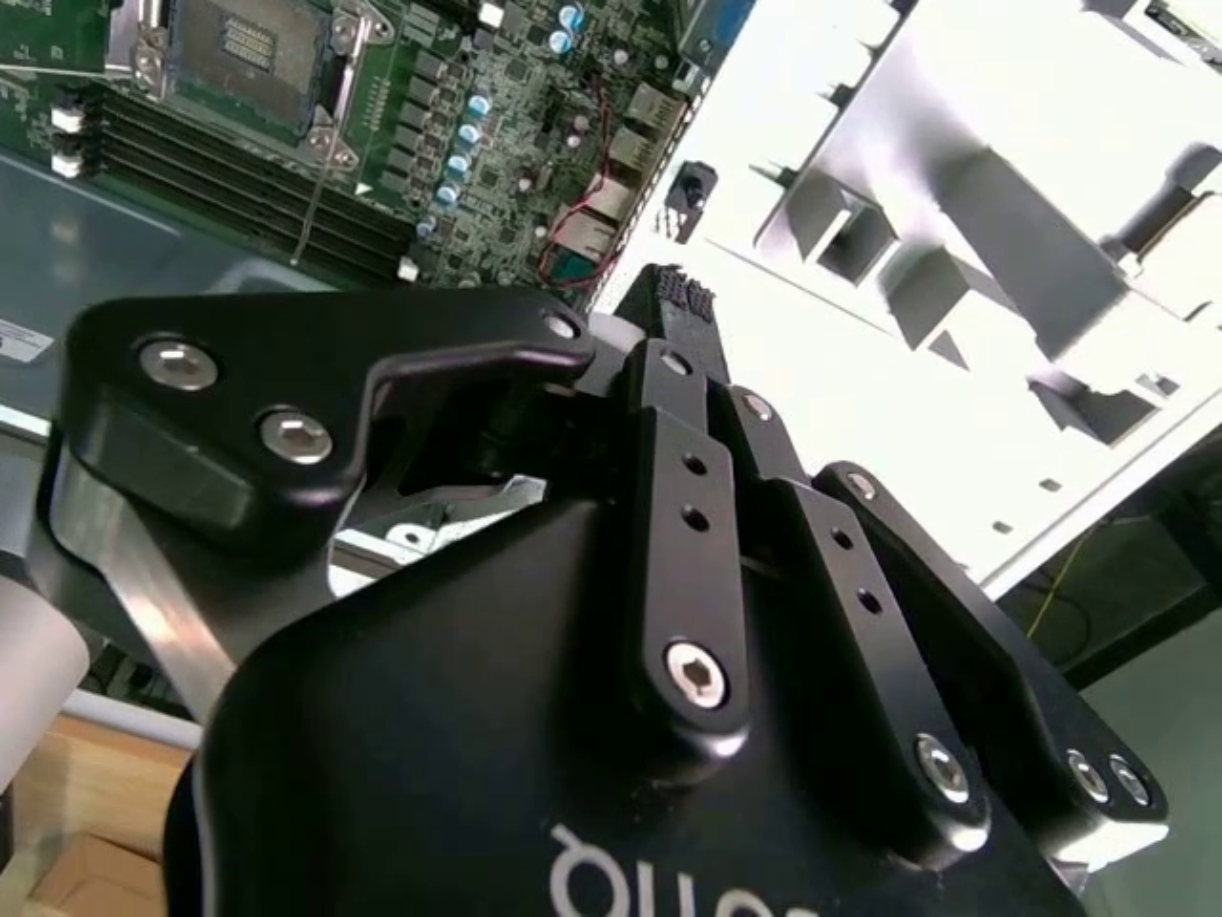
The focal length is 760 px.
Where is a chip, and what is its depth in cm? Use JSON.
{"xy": [252, 52], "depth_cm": 30.0}
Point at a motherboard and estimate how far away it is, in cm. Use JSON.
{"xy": [388, 142], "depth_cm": 32.0}
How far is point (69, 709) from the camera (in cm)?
98.3
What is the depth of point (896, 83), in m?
0.309
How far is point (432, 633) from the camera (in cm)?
6.9
